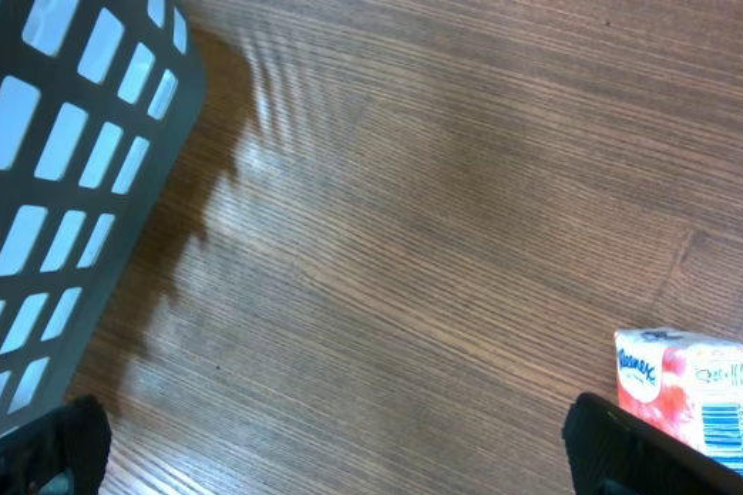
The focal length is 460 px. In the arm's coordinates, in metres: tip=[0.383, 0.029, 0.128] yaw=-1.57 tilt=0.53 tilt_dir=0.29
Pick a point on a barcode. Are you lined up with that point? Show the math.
Barcode: pixel (726, 433)
Where the gripper would land: (384, 339)
Error right in the image ≈ 0.123 m
Error up in the image ≈ -0.024 m
Image right, in the arm's axes = (cos(yaw), sin(yaw)) = (cos(-1.57), sin(-1.57)) = (0.001, -1.000)
Image up, in the arm's axes = (-sin(yaw), cos(yaw)) = (1.000, 0.001)
Move = error right × image right + error up × image up = 0.123 × (0.001, -1.000) + (-0.024) × (1.000, 0.001) = (-0.024, -0.123) m
New position = tip + move = (0.383, 0.029) + (-0.024, -0.123) = (0.359, -0.094) m
Distance to move = √((-0.024)² + (-0.123)²) = 0.125 m
Lined up (within 0.02 m)? 0.125 ≥ 0.02, so no
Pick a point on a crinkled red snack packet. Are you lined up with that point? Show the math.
Crinkled red snack packet: pixel (691, 376)
Where the gripper would land: (384, 339)
Error right in the image ≈ 0.113 m
Error up in the image ≈ -0.005 m
Image right, in the arm's axes = (cos(yaw), sin(yaw)) = (cos(-1.57), sin(-1.57)) = (0.001, -1.000)
Image up, in the arm's axes = (-sin(yaw), cos(yaw)) = (1.000, 0.001)
Move = error right × image right + error up × image up = 0.113 × (0.001, -1.000) + (-0.005) × (1.000, 0.001) = (-0.005, -0.113) m
New position = tip + move = (0.383, 0.029) + (-0.005, -0.113) = (0.378, -0.084) m
Distance to move = √((-0.005)² + (-0.113)²) = 0.113 m
Lined up (within 0.02 m)? 0.113 ≥ 0.02, so no
